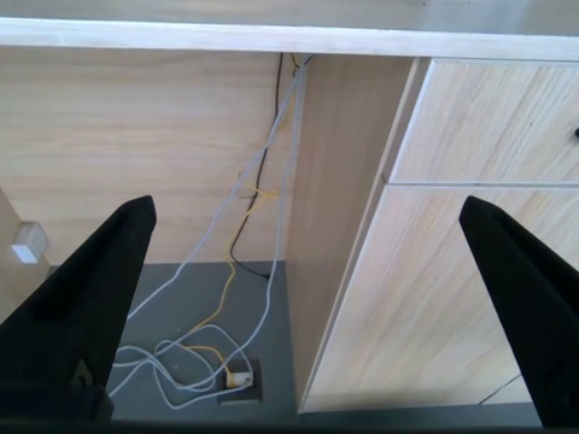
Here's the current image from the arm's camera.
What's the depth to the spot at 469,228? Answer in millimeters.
128 millimeters
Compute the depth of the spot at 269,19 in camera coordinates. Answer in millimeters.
279 millimeters
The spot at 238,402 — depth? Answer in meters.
1.037 meters
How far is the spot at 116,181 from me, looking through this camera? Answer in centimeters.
102.9 centimeters
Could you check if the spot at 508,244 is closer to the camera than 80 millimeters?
No
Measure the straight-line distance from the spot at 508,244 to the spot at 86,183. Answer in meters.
1.088 meters
